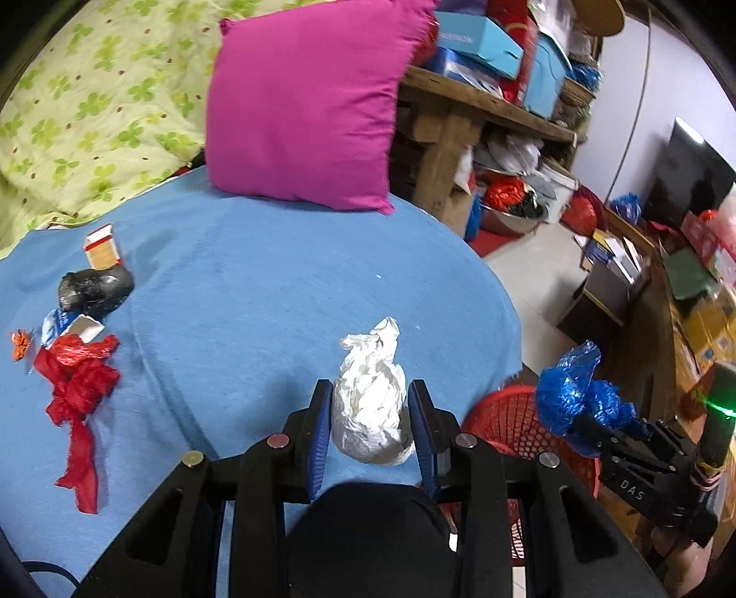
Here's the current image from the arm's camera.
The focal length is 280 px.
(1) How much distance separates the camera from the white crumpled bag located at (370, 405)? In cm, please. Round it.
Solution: 11 centimeters
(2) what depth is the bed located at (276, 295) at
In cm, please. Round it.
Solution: 30 centimeters
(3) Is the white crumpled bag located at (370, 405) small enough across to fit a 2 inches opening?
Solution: Yes
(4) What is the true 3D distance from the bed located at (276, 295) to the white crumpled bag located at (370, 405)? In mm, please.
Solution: 229 millimeters
